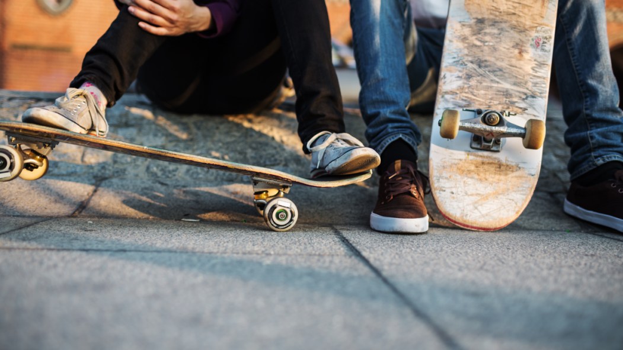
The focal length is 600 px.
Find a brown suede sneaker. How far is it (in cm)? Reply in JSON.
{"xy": [401, 201], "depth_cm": 120.4}
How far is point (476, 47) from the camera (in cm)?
136.2
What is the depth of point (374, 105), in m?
1.331
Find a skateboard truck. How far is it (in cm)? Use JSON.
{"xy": [491, 128], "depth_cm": 122.6}
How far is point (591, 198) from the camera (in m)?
1.360
